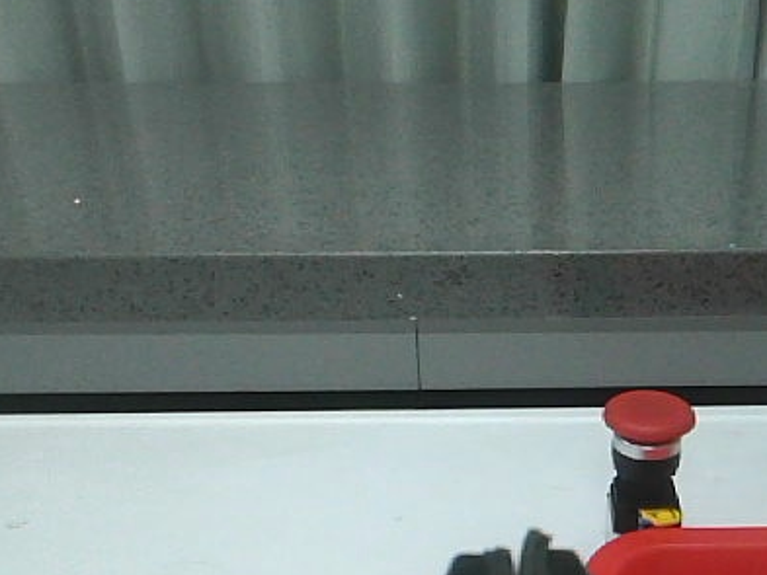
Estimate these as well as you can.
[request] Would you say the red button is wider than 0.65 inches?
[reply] Yep.
